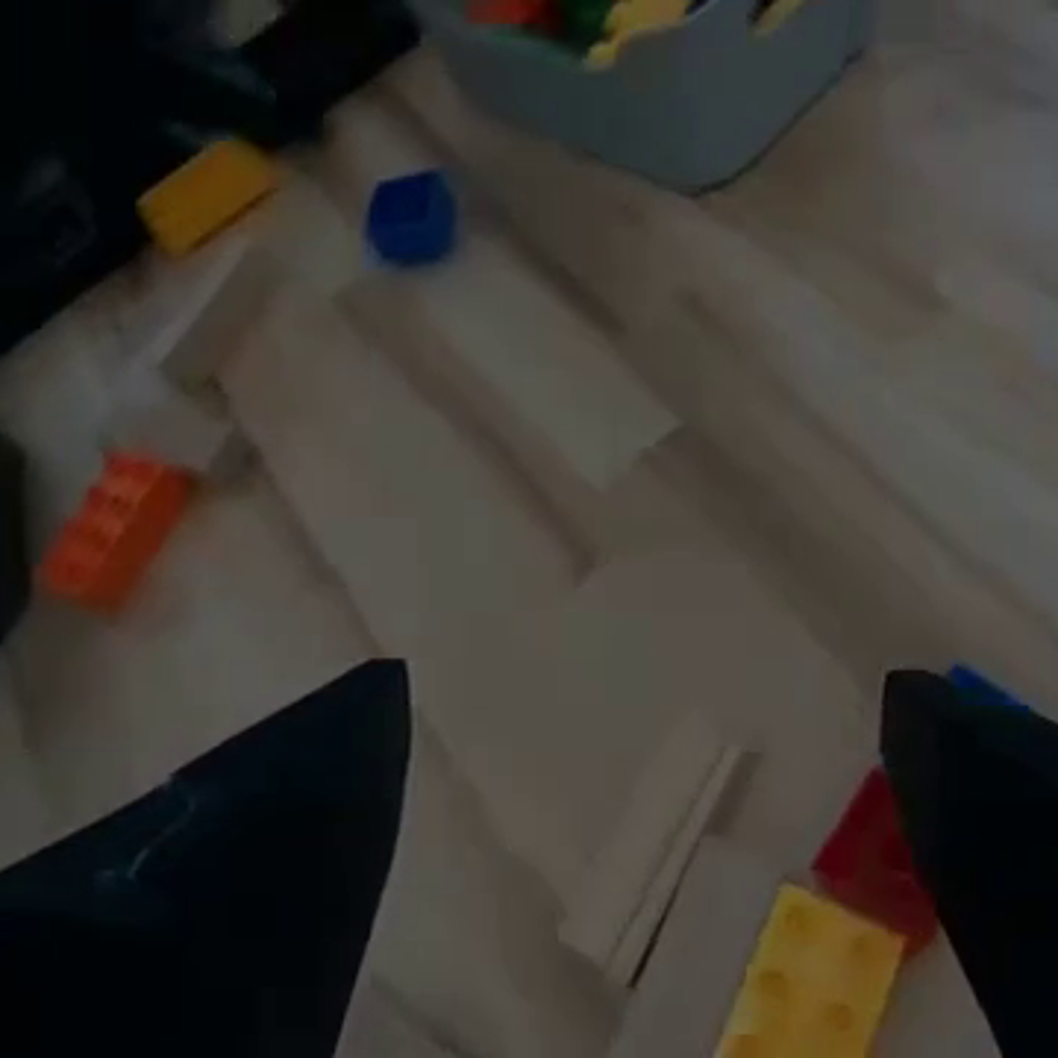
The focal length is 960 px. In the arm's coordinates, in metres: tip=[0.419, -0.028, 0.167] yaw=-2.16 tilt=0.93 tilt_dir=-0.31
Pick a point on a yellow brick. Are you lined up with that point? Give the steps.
Yellow brick: at (812, 974)
Spot straight below the gripper: (829, 907)
Error right in the picture ~ -0.007 m
Error up in the picture ~ -0.015 m
Picture right, in the arm's axes = (cos(yaw), sin(yaw)) = (cos(-2.16), sin(-2.16)) = (-0.556, -0.831)
Picture up, in the arm's axes = (-sin(yaw), cos(yaw)) = (0.831, -0.556)
Move = error right * picture right + error up * picture up = -0.007 * (-0.556, -0.831) + (-0.015) * (0.831, -0.556) = (-0.009, 0.014) m
Target = tip + move = (0.419, -0.028) + (-0.009, 0.014) = (0.410, -0.014) m
Length of the move = sqrt((-0.009)**2 + 0.014**2) = 0.017 m
Lined up (within 0.02 m)? 0.017 < 0.02, so yes
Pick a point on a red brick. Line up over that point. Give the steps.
Red brick: at (877, 853)
Spot straight below the gripper: (829, 907)
Error right in the picture ~ 0.013 m
Error up in the picture ~ 0.012 m
Picture right, in the arm's axes = (cos(yaw), sin(yaw)) = (cos(-2.16), sin(-2.16)) = (-0.556, -0.831)
Picture up, in the arm's axes = (-sin(yaw), cos(yaw)) = (0.831, -0.556)
Move = error right * picture right + error up * picture up = 0.013 * (-0.556, -0.831) + 0.012 * (0.831, -0.556) = (0.003, -0.017) m
Target = tip + move = (0.419, -0.028) + (0.003, -0.017) = (0.422, -0.045) m
Length of the move = sqrt(0.003**2 + (-0.017)**2) = 0.017 m
Already lined up (within 0.02 m)? 0.017 < 0.02, so yes
